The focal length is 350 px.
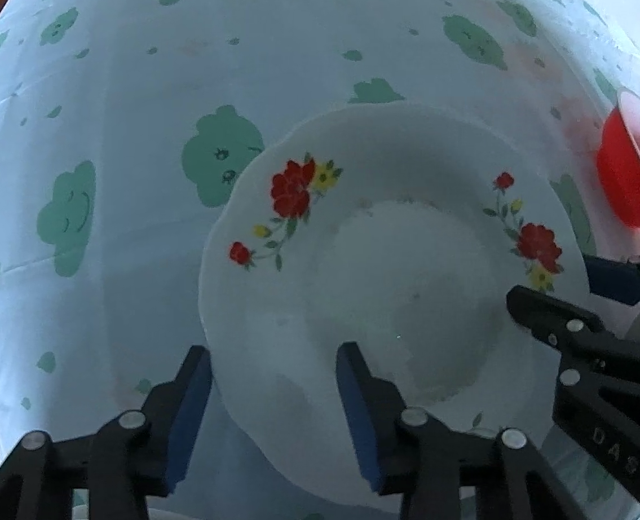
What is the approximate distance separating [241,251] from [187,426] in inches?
2.78

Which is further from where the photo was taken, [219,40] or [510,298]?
[219,40]

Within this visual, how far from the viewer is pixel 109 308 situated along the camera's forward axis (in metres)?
0.14

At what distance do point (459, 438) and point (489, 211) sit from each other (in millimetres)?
120

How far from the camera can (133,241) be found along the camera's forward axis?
0.15 metres

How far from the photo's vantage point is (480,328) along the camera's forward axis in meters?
0.15

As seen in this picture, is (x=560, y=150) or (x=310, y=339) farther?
(x=560, y=150)

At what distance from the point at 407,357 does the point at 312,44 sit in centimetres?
19.6

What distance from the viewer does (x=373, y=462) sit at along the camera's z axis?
0.223ft

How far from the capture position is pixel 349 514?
0.416 feet

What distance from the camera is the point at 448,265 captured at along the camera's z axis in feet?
0.52

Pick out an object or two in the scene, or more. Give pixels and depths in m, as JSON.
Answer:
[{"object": "cloud-print tablecloth", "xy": [171, 105], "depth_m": 0.177}, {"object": "floral plate", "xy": [397, 241], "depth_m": 0.160}]

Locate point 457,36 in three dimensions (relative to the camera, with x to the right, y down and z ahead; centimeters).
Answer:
(11.3, -17.1, 21.2)

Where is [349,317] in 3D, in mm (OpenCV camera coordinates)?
(13, 25, 150)

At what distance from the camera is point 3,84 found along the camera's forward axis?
0.18 meters

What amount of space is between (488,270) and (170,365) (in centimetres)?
15.9

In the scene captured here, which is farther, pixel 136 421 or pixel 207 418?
pixel 207 418

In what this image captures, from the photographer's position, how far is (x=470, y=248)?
16.2cm
